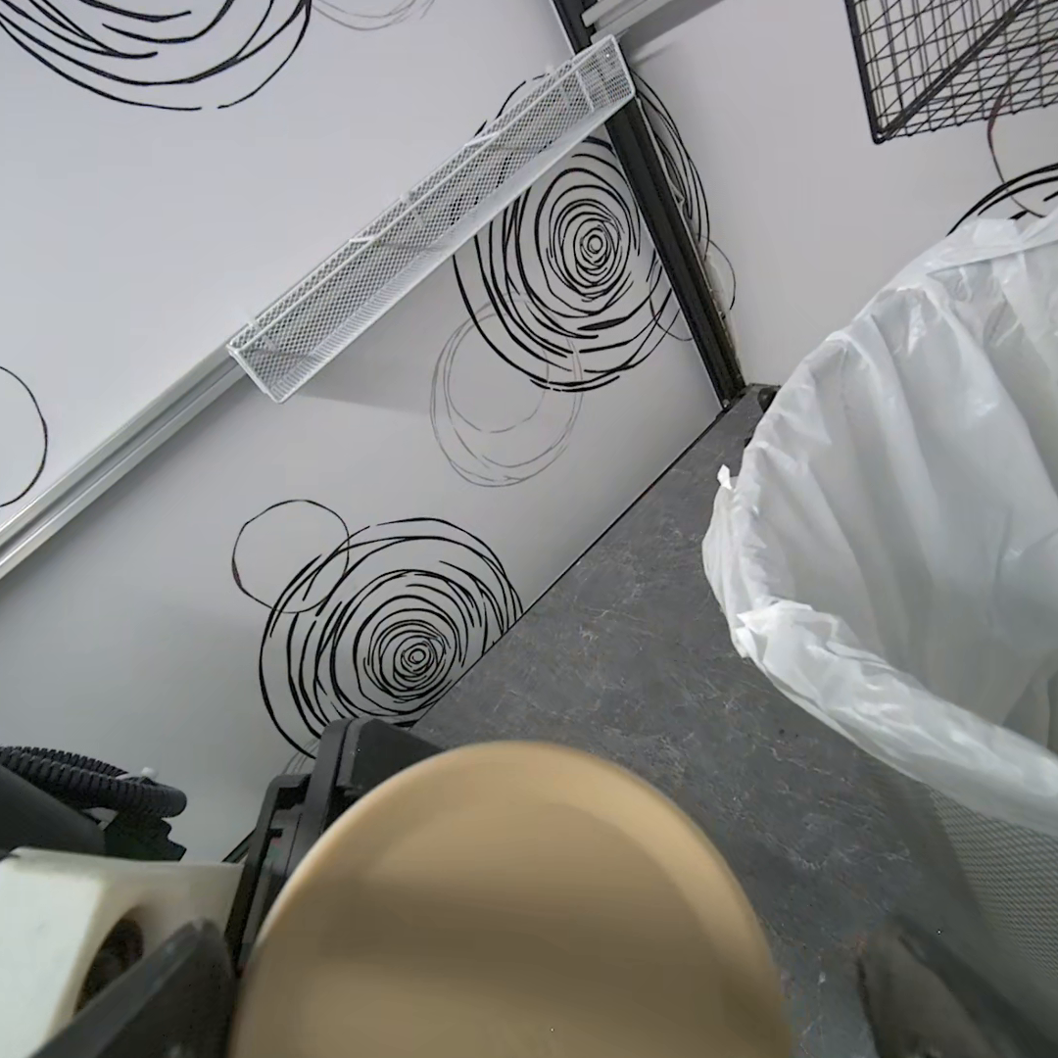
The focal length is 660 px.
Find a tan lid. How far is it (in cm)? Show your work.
Pixel: (513, 984)
Edge pixels: (255, 954), (769, 954)
Apparent size = 769 − 255 = 514 px
Actual size ≈ 7.4 cm
Distance = focal length × actual size / apparent size = 660 × 7.4 / 514 = 9.5 cm
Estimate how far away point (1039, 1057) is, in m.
0.067
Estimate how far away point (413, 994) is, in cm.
9.1
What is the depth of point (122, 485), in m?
0.612
